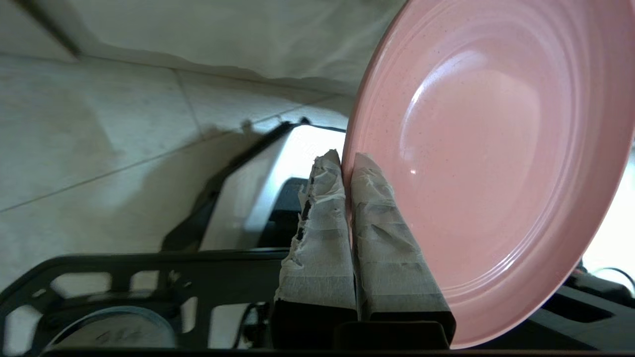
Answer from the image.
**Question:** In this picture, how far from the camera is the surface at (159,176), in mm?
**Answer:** 666 millimetres or so.

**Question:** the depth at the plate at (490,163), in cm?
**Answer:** About 18.6 centimetres from the camera.

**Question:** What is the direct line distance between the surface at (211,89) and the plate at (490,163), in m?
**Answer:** That's roughly 0.630 metres.

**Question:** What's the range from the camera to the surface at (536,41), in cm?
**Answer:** The depth is 16.6 centimetres.

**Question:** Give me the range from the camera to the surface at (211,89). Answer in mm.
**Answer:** The depth is 690 millimetres.

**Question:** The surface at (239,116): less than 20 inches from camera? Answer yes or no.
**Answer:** no

